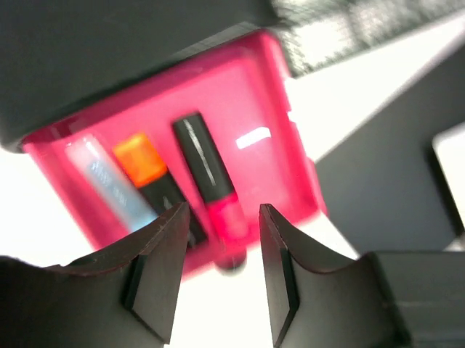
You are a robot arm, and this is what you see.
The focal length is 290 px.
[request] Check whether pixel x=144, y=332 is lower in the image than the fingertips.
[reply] Yes
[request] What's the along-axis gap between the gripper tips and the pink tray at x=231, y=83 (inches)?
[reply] 4.2 inches
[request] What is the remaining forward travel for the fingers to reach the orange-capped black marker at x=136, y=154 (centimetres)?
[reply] 5.9 centimetres
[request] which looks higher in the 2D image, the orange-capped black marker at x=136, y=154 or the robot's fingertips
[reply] The orange-capped black marker at x=136, y=154
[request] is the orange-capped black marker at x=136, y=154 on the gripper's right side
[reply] No
